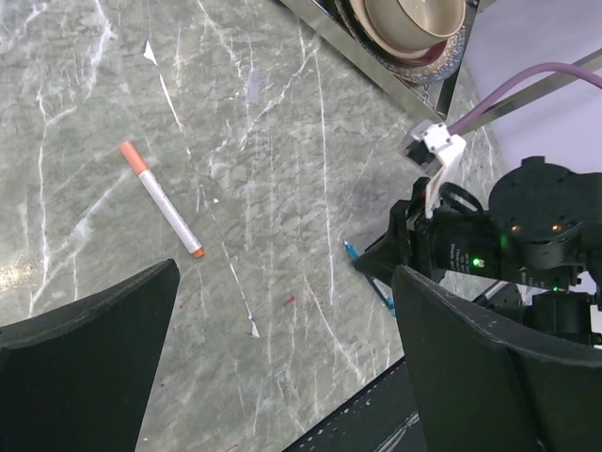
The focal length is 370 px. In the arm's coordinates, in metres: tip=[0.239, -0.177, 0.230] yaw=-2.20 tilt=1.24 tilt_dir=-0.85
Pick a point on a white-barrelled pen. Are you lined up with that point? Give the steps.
White-barrelled pen: at (167, 209)
Going straight down, the gripper lands at: (163, 306)
Offset right in the image ~ -0.008 m
Offset up in the image ~ 0.087 m
Image right, in the arm's axes = (cos(yaw), sin(yaw)) = (cos(-2.20), sin(-2.20)) = (-0.589, -0.808)
Image up, in the arm's axes = (-sin(yaw), cos(yaw)) = (0.808, -0.589)
Move = offset right * image right + offset up * image up = -0.008 * (-0.589, -0.808) + 0.087 * (0.808, -0.589) = (0.075, -0.045) m
Goal = tip + move = (0.239, -0.177) + (0.075, -0.045) = (0.314, -0.222) m
Distance to move = sqrt(0.075**2 + (-0.045)**2) = 0.087 m
Lined up (within 0.02 m)? 0.087 >= 0.02, so no
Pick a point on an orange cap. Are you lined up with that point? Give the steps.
Orange cap: at (134, 153)
Going straight down, the gripper lands at: (163, 306)
Offset right in the image ~ -0.043 m
Offset up in the image ~ 0.133 m
Image right, in the arm's axes = (cos(yaw), sin(yaw)) = (cos(-2.20), sin(-2.20)) = (-0.589, -0.808)
Image up, in the arm's axes = (-sin(yaw), cos(yaw)) = (0.808, -0.589)
Move = offset right * image right + offset up * image up = -0.043 * (-0.589, -0.808) + 0.133 * (0.808, -0.589) = (0.133, -0.044) m
Goal = tip + move = (0.239, -0.177) + (0.133, -0.044) = (0.372, -0.221) m
Distance to move = sqrt(0.133**2 + (-0.044)**2) = 0.140 m
Lined up (within 0.02 m)? 0.140 >= 0.02, so no
